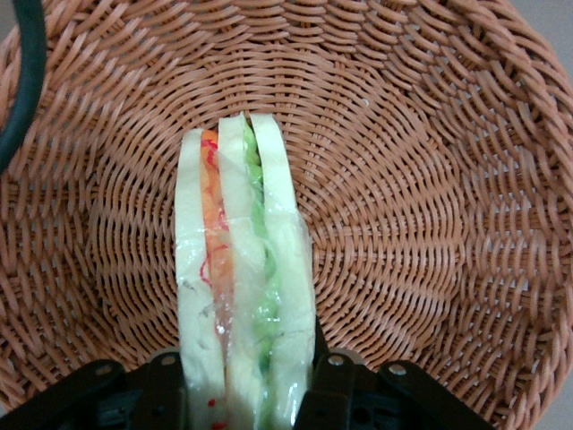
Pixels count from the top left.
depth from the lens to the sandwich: 0.12 m.
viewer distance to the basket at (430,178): 0.19 m.
